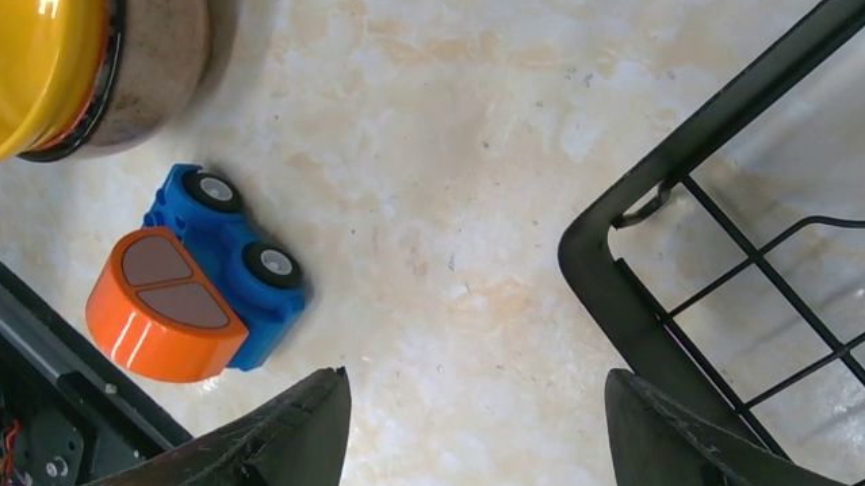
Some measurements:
Would the dish rack @ <646, 330> sit on the right once the photo is rotated through 180 degrees? Answer: no
Which side of the image, right or left, is nearer to the bowl @ <12, 25>? Answer: left
Would tapping the bowl @ <12, 25> from the right move it closer to the middle of the image? Answer: no
